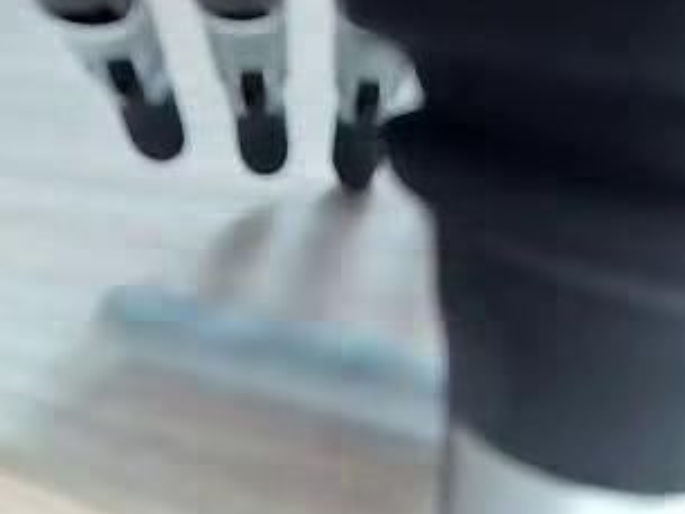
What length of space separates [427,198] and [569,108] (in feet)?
0.047

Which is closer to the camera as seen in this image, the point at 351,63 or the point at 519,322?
the point at 519,322

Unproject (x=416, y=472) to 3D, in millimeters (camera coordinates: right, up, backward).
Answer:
(11, -32, -98)

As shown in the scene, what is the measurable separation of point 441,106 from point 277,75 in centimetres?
7.1

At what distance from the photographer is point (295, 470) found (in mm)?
99

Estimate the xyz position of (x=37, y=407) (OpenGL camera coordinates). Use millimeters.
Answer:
(-50, -24, -110)

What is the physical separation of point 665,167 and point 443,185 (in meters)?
0.017

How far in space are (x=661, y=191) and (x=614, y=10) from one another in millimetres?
13

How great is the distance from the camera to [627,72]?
4.6cm

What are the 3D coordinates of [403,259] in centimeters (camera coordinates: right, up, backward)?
(1.0, 0.0, -11.9)

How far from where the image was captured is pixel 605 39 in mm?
46

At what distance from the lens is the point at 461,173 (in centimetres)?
5.4

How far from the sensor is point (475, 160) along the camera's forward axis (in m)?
0.054

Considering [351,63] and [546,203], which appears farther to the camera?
[351,63]

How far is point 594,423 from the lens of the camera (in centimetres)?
5.9

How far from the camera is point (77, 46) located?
112 millimetres

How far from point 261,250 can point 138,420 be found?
0.042m

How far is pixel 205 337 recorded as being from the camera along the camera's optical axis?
0.118 metres

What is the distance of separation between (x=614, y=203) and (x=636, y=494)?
0.030 m

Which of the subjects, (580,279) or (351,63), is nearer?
(580,279)

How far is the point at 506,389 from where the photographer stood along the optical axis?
62 millimetres
